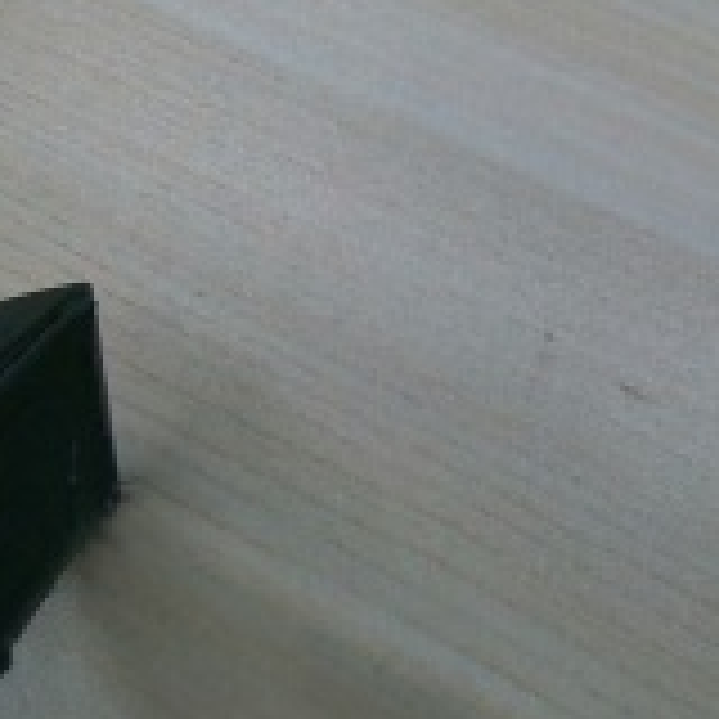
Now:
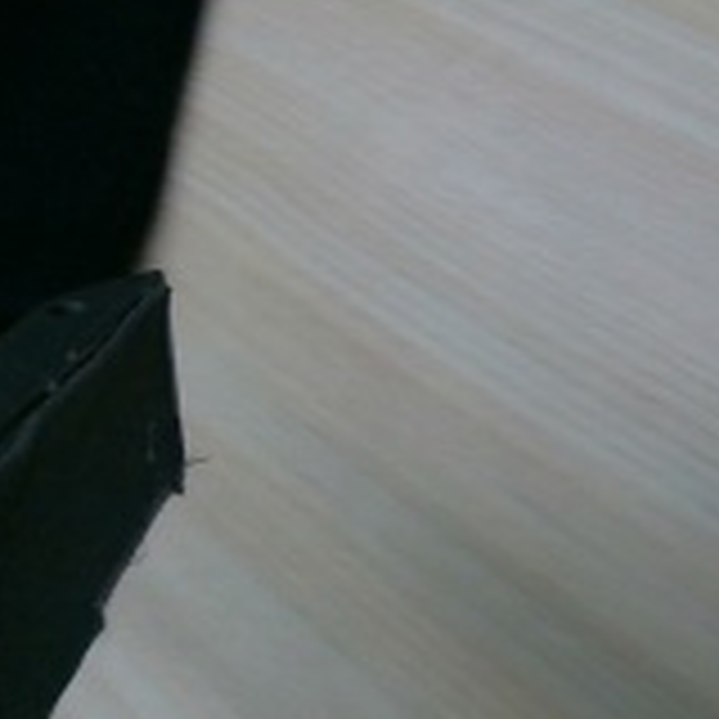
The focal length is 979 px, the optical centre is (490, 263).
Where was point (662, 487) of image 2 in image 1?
out of view
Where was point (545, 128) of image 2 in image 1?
out of view
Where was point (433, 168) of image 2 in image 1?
out of view
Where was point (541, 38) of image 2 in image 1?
out of view
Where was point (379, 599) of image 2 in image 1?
out of view
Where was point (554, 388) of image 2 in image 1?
out of view
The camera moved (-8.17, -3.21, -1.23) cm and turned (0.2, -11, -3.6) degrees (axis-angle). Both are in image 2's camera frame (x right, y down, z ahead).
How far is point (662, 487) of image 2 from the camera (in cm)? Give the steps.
Same point in image 1: out of view, so can't triangulate
Depth by eye ≈ 13.6 cm
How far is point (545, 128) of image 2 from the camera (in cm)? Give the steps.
Same point in image 1: out of view, so can't triangulate
Depth by eye ≈ 16.6 cm
